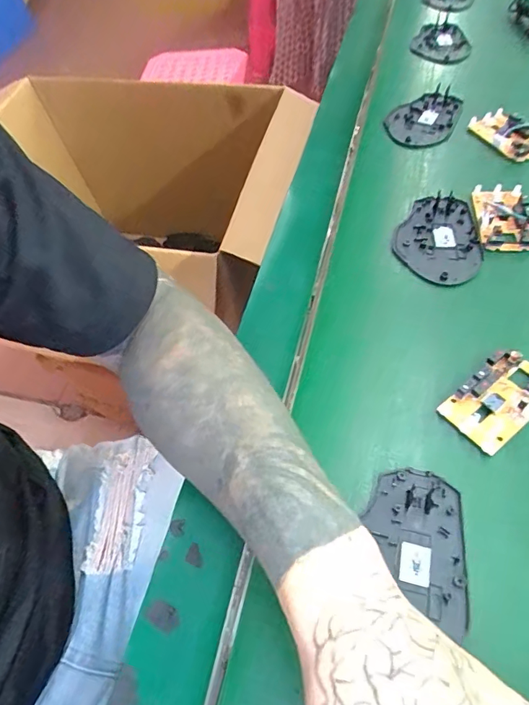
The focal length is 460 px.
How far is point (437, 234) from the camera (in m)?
0.412
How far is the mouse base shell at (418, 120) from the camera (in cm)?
54.1
